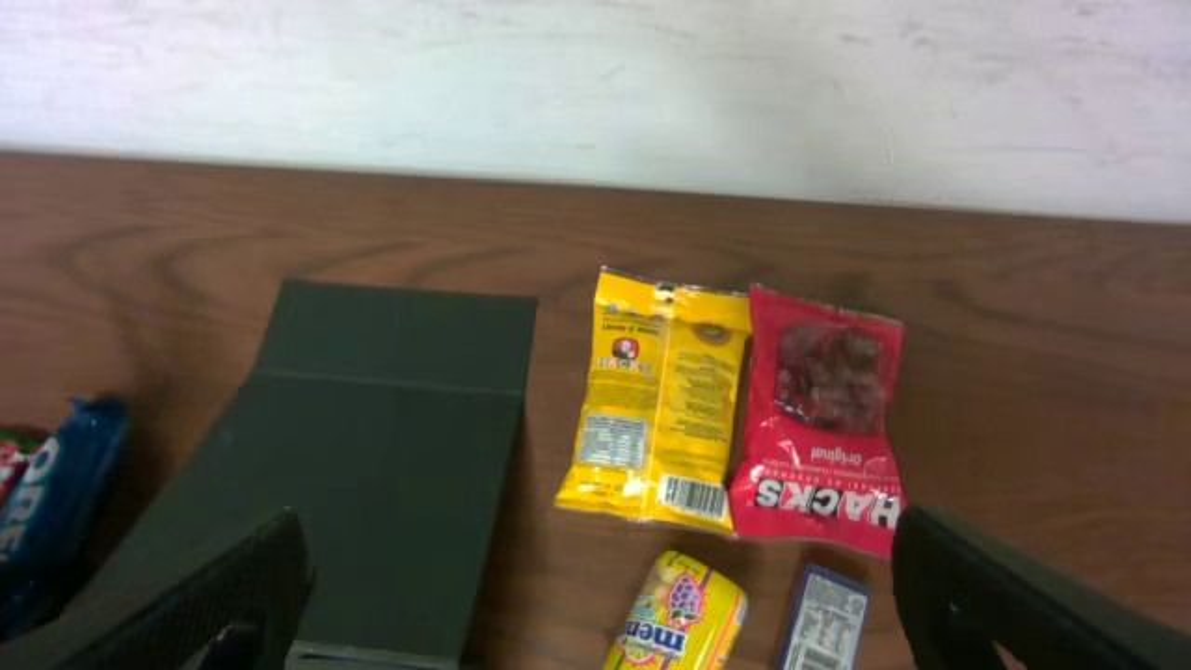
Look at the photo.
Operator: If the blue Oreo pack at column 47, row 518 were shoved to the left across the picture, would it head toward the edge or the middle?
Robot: the edge
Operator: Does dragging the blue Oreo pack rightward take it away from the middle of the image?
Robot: no
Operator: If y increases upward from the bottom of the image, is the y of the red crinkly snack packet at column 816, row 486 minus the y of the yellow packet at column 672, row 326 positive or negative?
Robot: negative
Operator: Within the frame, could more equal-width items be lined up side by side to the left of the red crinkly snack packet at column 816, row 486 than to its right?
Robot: yes
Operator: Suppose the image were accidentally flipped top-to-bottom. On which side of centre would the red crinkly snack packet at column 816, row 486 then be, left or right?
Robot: right
